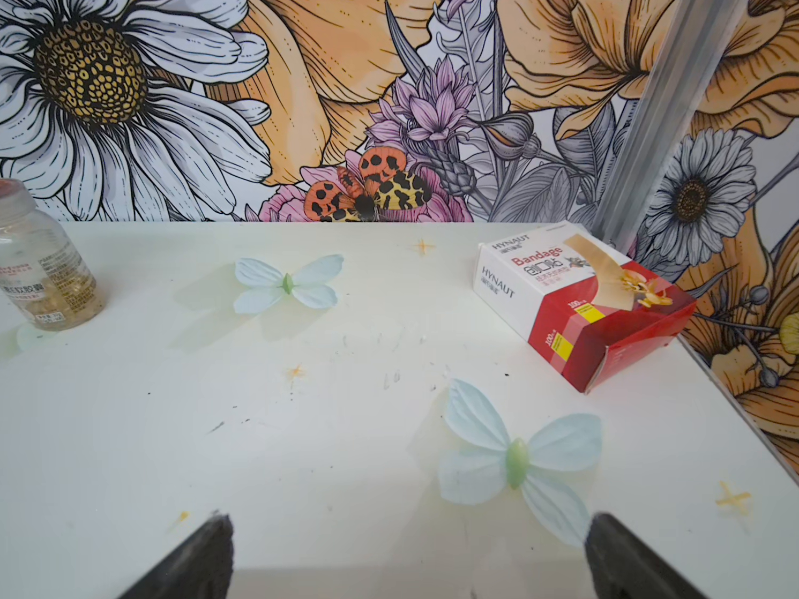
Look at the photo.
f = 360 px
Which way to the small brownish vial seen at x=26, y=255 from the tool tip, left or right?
Left.
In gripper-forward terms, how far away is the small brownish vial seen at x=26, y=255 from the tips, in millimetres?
Approx. 178 millimetres.
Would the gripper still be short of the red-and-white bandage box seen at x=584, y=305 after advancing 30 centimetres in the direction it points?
No.
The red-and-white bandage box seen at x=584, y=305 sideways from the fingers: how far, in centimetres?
12.1 centimetres to the right.
